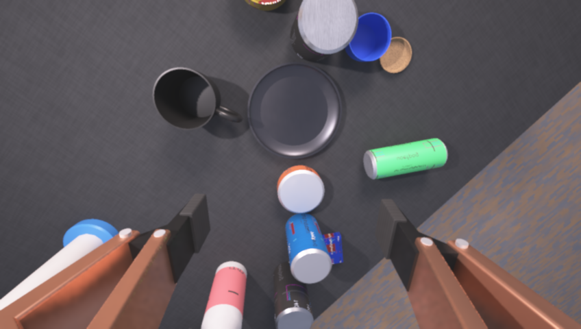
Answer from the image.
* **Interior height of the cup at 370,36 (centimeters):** 4 centimeters
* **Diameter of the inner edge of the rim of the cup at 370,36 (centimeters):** 6 centimeters
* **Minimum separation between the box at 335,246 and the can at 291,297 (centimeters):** 5 centimeters
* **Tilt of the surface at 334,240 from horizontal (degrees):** 1°
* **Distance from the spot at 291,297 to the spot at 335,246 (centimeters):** 14 centimeters
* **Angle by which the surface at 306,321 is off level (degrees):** 0°
